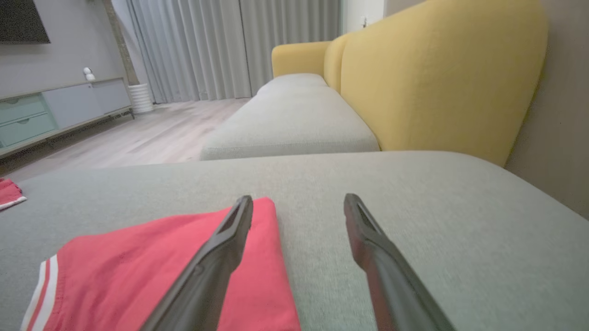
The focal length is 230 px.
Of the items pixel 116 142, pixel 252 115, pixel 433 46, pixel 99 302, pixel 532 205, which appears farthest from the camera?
pixel 116 142

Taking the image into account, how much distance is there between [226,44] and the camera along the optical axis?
3.328 metres

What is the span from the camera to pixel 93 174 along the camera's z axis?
0.450m

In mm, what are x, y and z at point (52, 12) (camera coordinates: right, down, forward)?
(-2420, -1722, 2070)

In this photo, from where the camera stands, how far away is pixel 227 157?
26.68 inches

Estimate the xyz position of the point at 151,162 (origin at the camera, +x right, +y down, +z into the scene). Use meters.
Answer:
(-0.959, -0.144, 1.508)

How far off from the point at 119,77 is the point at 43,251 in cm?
313.1

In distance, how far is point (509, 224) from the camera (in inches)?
10.03

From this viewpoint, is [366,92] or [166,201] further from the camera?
[366,92]

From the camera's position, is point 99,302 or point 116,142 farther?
point 116,142

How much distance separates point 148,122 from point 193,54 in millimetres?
1486

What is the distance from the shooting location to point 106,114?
7.837 feet

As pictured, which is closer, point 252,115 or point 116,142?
point 252,115

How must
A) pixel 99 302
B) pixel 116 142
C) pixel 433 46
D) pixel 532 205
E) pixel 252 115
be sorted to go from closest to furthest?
pixel 99 302 < pixel 532 205 < pixel 433 46 < pixel 252 115 < pixel 116 142

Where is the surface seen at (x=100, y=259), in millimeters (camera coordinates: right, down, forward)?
(-181, 70, 205)

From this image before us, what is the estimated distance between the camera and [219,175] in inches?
15.31

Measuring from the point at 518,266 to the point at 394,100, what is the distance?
0.514 meters

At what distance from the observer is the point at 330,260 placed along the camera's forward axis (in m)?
0.222

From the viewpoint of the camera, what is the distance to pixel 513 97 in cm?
50.2

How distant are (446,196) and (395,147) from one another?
36.0 cm

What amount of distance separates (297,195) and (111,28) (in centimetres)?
397.1

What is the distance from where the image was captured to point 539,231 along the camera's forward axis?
24.3cm

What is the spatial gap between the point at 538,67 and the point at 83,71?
12.038 feet
